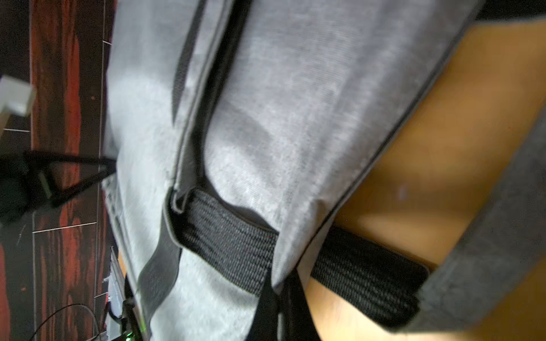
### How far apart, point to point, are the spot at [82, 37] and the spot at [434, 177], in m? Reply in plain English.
The actual distance between the spot at [82, 37] and the spot at [434, 177] is close to 0.709 m.

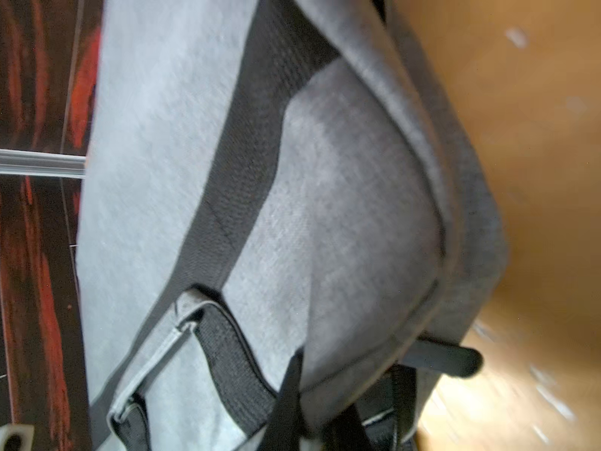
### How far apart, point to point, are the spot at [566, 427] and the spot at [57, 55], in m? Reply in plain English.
The actual distance between the spot at [566, 427] and the spot at [57, 55] is close to 0.678 m.

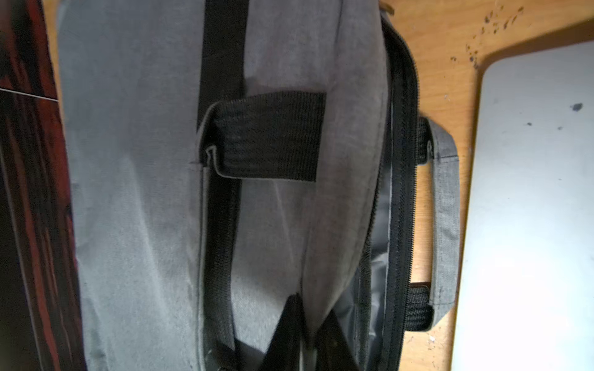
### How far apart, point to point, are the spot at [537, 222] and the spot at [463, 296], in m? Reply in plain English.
The actual distance between the spot at [537, 222] and the spot at [463, 296] is close to 0.071 m.

